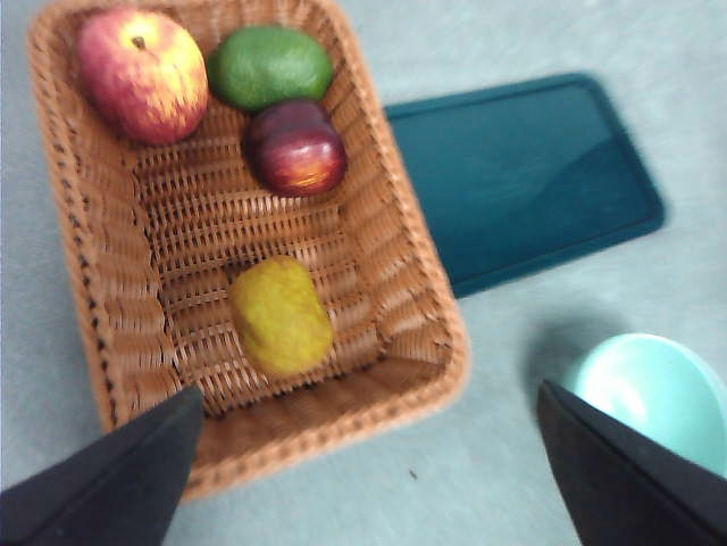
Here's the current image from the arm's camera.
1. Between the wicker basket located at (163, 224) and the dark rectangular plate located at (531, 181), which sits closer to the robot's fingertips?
The wicker basket
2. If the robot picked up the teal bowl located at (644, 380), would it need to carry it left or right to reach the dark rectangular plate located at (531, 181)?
Left
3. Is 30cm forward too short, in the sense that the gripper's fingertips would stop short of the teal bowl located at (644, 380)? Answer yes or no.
No
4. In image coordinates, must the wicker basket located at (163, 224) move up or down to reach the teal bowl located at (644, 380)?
Down
